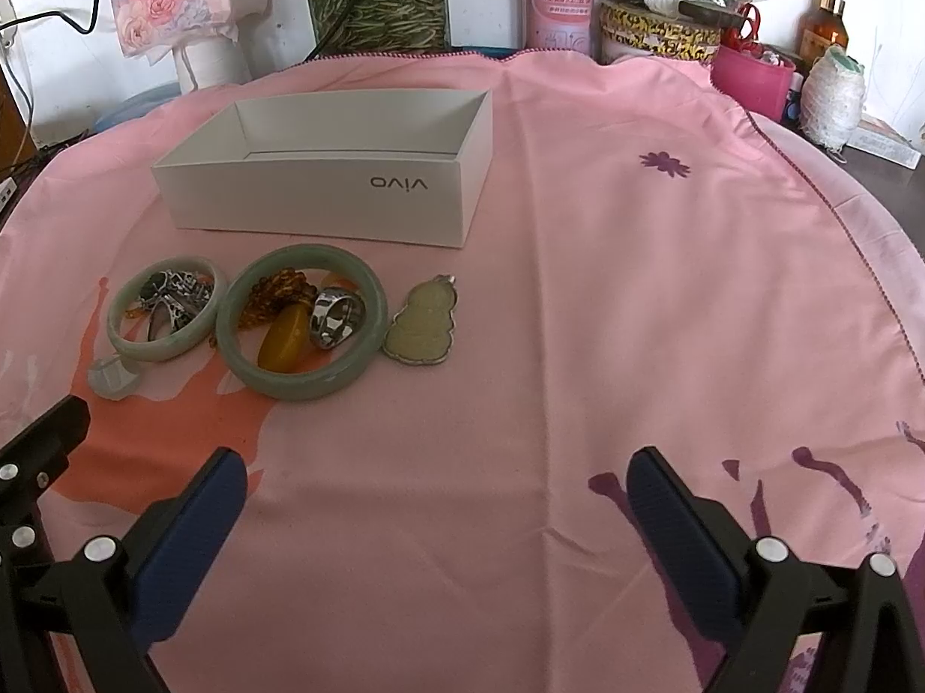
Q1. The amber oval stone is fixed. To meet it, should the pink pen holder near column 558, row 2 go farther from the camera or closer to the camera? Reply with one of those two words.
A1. Closer

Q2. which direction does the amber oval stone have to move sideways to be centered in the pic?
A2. Right

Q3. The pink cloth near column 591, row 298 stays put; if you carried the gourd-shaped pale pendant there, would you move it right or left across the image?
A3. Right

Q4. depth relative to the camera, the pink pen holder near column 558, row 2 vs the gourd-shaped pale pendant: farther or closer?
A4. Farther

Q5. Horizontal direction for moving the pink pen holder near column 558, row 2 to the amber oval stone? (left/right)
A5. Left

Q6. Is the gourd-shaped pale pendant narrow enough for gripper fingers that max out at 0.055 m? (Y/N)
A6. Y

